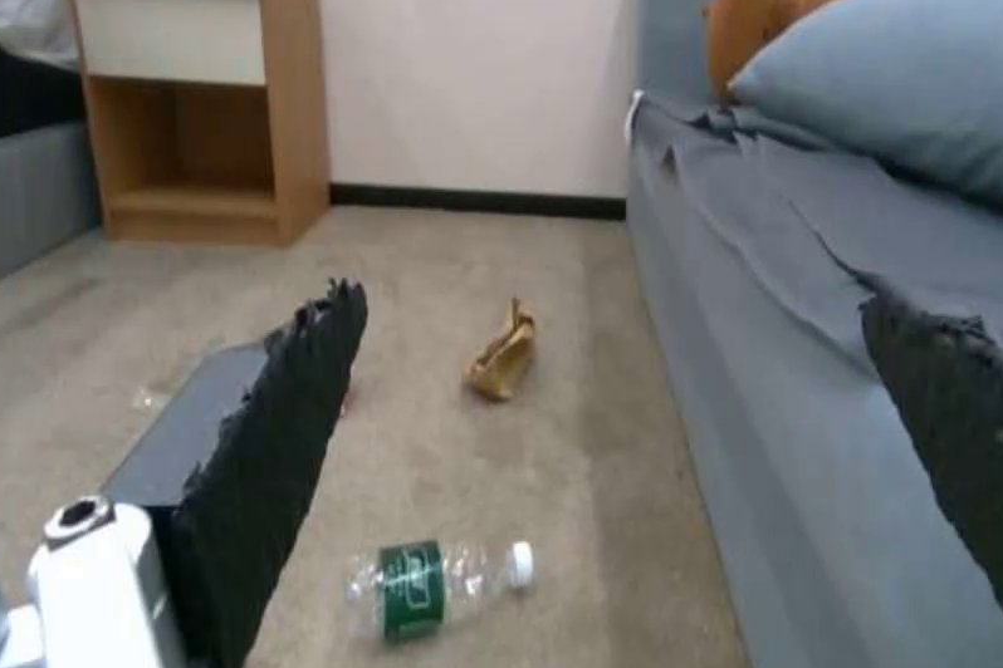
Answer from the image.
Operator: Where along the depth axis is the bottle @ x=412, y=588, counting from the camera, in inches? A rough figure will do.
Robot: about 22 inches
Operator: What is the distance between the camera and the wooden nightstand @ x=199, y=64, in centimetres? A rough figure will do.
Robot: about 128 centimetres
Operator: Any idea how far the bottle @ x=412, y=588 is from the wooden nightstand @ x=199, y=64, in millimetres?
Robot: about 1122 millimetres
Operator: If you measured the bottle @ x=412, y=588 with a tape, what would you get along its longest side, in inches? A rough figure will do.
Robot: about 7 inches
